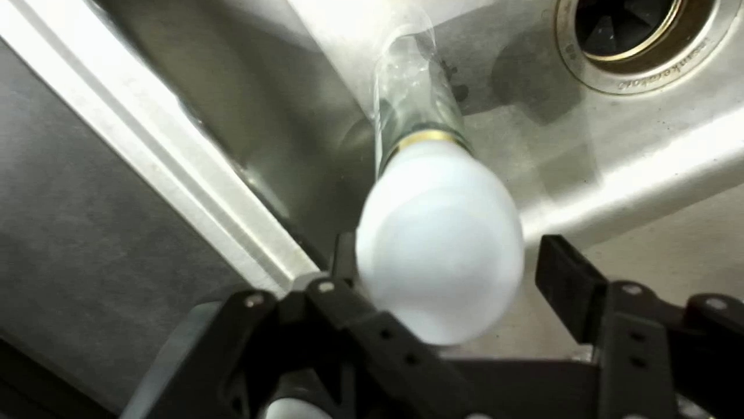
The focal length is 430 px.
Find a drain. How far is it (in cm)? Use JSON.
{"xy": [634, 42], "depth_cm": 31.3}
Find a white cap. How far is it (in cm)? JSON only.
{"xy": [440, 242], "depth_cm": 12.0}
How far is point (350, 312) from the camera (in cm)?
10.5
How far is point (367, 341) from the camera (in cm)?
8.9
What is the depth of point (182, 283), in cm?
25.7
